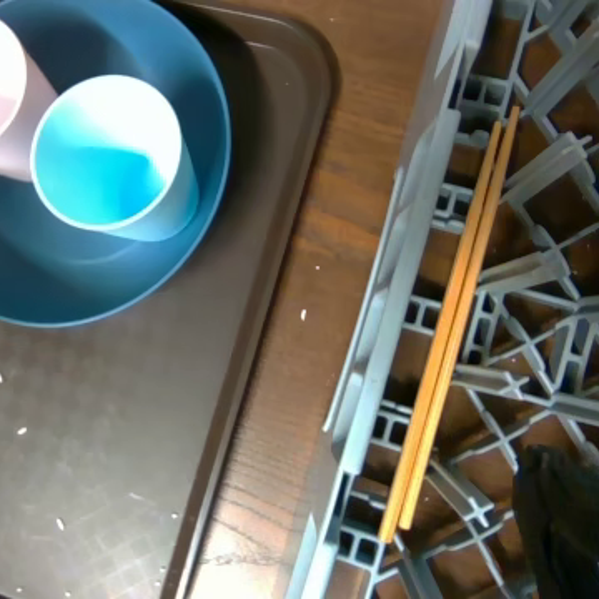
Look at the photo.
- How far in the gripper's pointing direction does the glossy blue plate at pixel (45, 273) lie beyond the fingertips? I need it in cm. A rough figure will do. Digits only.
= 25
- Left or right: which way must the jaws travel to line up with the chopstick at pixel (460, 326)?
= right
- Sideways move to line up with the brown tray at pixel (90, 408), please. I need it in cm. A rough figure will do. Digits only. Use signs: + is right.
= -9
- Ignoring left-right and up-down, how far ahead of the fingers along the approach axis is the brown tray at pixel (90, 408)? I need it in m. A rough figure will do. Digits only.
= 0.21
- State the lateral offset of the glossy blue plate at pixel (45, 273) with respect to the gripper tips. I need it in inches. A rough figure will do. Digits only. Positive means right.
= -5
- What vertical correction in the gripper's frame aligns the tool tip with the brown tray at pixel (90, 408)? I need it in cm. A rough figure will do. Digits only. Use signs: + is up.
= -13
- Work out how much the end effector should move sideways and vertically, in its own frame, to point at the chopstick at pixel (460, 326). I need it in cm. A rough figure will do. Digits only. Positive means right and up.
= (10, -4)
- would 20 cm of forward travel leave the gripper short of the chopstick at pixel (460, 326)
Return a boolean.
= False
